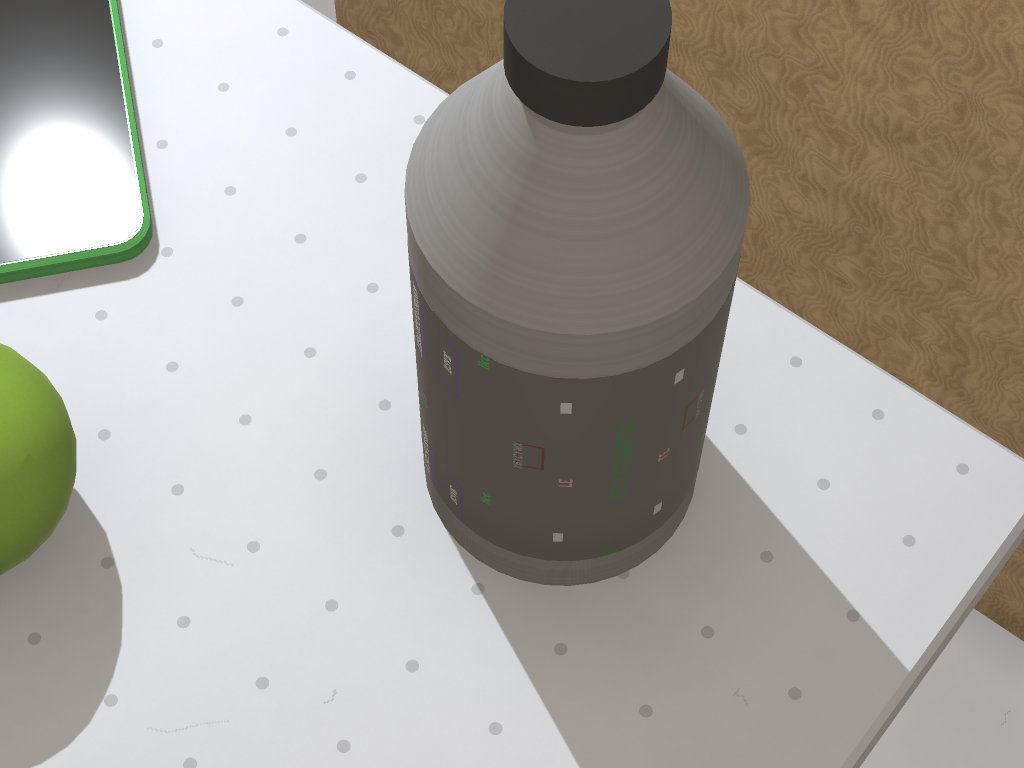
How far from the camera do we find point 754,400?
50.8 centimetres

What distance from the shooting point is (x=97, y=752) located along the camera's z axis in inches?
18.14

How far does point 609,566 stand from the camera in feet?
1.564

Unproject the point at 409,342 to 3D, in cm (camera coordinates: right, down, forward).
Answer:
(-2.7, -1.1, 51.6)

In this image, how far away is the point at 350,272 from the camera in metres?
0.527

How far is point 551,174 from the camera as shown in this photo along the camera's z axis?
1.188 ft

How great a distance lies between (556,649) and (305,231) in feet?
0.455

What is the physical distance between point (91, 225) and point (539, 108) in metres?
0.209

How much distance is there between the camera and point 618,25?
1.138ft

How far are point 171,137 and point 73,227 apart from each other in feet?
0.141

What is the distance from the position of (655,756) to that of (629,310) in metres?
0.133

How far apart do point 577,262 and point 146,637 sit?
169mm

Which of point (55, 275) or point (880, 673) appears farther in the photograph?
point (55, 275)

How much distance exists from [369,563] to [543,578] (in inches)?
1.71

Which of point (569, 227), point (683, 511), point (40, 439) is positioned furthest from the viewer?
point (683, 511)

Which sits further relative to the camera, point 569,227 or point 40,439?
point 40,439

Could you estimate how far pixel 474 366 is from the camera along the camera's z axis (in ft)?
1.315

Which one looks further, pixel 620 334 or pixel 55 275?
pixel 55 275

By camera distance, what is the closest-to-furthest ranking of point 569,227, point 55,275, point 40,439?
point 569,227
point 40,439
point 55,275

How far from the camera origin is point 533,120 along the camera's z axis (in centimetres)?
36.0

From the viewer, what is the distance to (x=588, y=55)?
343 millimetres

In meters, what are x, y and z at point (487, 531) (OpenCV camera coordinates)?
(-0.006, 0.035, 0.467)

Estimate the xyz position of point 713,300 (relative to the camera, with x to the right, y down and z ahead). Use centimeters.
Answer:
(4.0, -1.7, 39.1)
